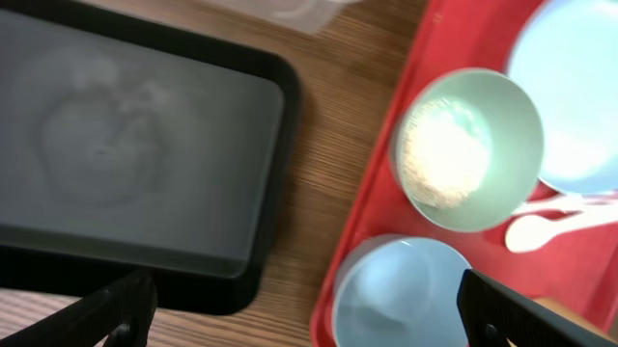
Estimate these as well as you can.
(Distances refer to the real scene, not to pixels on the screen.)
The direct distance between the point at (193, 61) and the point at (88, 109) works out to 8.4 centimeters.
The direct distance between the point at (385, 239) and the point at (500, 294) works out to 17.7 centimeters.
The direct distance between the point at (491, 42) and the point at (603, 309) works out to 29.5 centimeters.
Comparing how far the point at (88, 109) and the point at (603, 309) are from the camera, the nearer is the point at (88, 109).
Of the point at (385, 239) and the point at (500, 294), the one in front from the camera's view is the point at (500, 294).
The depth of the point at (491, 42) minus the depth of the point at (193, 61) comes out to 3.6 centimeters.
The distance from the camera to the point at (46, 95) is 22.3 centimeters.
